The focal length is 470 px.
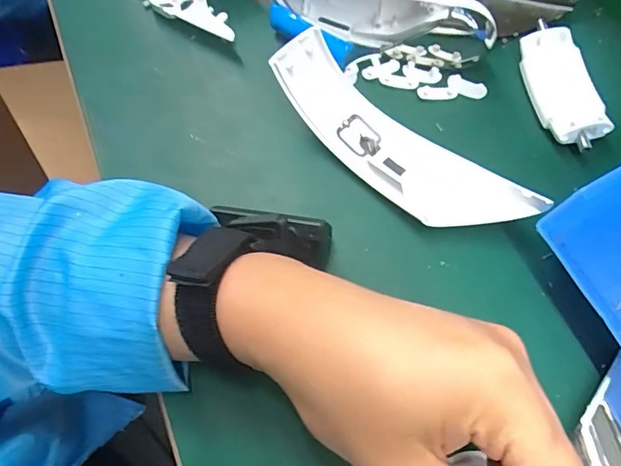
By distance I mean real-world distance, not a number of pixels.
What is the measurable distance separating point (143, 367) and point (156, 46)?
0.236 metres

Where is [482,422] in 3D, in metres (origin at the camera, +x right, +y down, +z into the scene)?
(0.054, 0.060, 0.148)

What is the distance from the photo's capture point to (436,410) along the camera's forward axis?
0.504 ft

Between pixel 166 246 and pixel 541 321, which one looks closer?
pixel 166 246

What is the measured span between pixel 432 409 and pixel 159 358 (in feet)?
0.409

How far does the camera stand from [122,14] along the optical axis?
0.369 metres

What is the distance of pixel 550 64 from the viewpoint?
31.2cm

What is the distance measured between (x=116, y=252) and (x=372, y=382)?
0.125 metres

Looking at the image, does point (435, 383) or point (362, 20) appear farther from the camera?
point (362, 20)

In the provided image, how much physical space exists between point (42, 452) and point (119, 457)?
0.388 ft

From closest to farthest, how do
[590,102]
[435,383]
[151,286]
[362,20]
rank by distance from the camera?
[435,383] → [151,286] → [590,102] → [362,20]

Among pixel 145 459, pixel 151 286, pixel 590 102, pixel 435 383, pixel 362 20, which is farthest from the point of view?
pixel 145 459

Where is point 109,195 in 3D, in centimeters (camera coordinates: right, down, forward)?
(-9.8, -1.8, 23.5)

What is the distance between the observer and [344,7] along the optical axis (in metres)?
0.327

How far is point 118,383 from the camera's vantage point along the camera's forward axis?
238mm

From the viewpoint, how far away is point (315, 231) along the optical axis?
0.254 m

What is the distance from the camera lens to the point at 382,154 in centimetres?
30.7

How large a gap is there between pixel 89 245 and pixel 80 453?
161mm

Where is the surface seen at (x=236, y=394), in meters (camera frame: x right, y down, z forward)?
(-0.040, 0.089, 0.264)

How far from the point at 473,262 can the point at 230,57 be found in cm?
21.8

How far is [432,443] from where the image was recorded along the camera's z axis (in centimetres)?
16.1

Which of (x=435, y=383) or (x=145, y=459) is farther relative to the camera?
(x=145, y=459)

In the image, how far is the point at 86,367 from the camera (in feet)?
0.748
